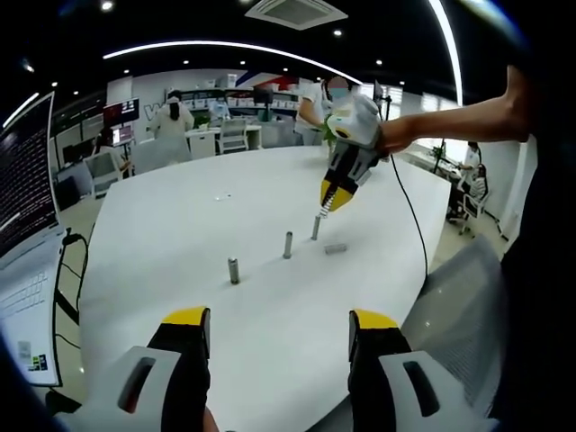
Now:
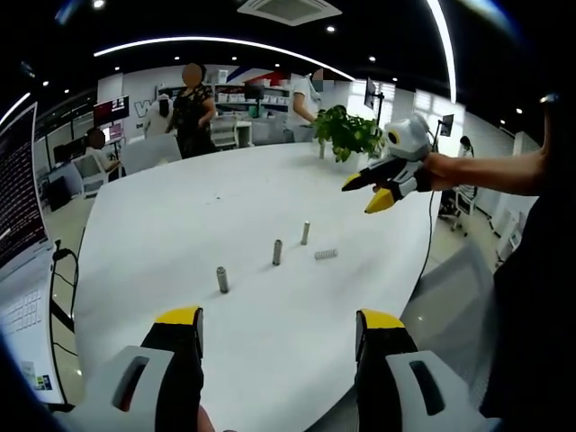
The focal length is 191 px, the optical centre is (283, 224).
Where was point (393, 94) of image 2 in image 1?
[401, 97]
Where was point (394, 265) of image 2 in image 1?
[403, 260]
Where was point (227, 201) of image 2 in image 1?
[238, 198]
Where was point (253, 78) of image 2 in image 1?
[262, 83]
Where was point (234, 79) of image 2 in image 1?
[243, 83]
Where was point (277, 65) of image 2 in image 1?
[285, 69]
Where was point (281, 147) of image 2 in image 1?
[290, 149]
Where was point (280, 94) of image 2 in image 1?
[289, 98]
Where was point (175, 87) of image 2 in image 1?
[184, 91]
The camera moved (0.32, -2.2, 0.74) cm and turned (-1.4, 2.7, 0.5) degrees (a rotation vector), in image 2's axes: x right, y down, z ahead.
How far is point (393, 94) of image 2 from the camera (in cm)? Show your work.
Match in image 1: (401, 97)
Lens distortion: too large to triangulate
Estimated depth ≈ 400.2 cm
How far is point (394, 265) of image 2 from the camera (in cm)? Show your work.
Match in image 1: (403, 260)
Lens distortion: too large to triangulate
Estimated depth ≈ 38.9 cm
